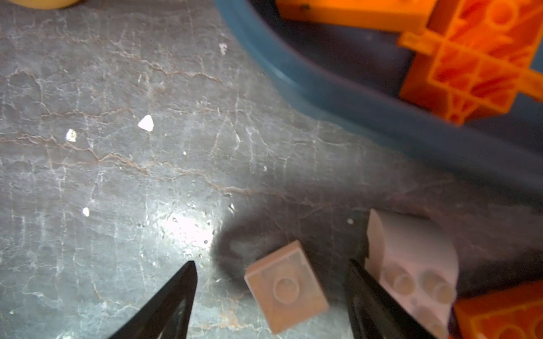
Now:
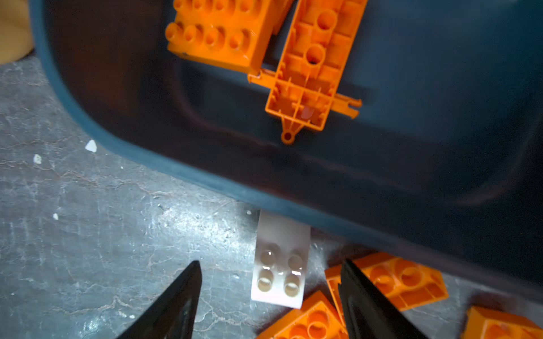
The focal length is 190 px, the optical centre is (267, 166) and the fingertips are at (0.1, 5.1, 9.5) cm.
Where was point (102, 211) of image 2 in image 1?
[151, 209]
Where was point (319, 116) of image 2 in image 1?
[503, 93]
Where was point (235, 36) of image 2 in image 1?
out of view
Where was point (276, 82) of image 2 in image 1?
[446, 46]
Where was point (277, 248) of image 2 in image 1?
[417, 273]
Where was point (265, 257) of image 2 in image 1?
[403, 284]
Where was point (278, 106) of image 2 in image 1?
[444, 77]
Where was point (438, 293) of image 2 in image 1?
out of view
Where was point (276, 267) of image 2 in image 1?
[415, 299]
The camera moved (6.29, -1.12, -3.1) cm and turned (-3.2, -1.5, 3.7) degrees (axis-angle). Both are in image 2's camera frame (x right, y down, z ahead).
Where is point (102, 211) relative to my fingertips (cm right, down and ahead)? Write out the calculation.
Same point in image 1: (151, 209)
Lens distortion: small
Without the rotation = (151, 209) rotated by (3.2, 1.5, -3.7) degrees = (162, 204)
Parallax in x = 162 − 102 = 60 px
Pixels from centre = 162 − 267 = -105 px
Depth = (focal length × move right − pixels from centre × move ahead) ÷ parallax = (190 × 6.29 − (-105) × (-3.1)) ÷ 60 = (1195.1 − 325.5) ÷ 60 = 869.6 ÷ 60 = 14.5 cm
Right of the camera ≈ -12.6 cm
Down from the camera ≈ 3.3 cm
From the fingertips = (right, down, depth) − fingertips = (-12.6, 3.3, 14.5) − (0.1, 5.1, 9.5) = (-12.7, -1.8, 5.0) cm
Between the fingers? no
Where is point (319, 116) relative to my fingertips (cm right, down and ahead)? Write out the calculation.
Same point in image 1: (503, 93)
Lens distortion: small
Without the rotation = (503, 93) rotated by (3.2, 1.5, -3.7) degrees = (517, 61)
Parallax in x = 517 − 319 = 198 px
Pixels from centre = 517 − 267 = 250 px
Depth = (focal length × move right − pixels from centre × move ahead) ÷ parallax = (190 × 6.29 − 250 × (-3.1)) ÷ 198 = (1195.1 − (-775)) ÷ 198 = 1970.1 ÷ 198 = 9.9 cm
Right of the camera ≈ 2.7 cm
Down from the camera ≈ -2.4 cm
From the fingertips = (right, down, depth) − fingertips = (2.7, -2.4, 9.9) − (0.1, 5.1, 9.5) = (2.6, -7.5, 0.4) cm
Between the fingers? no
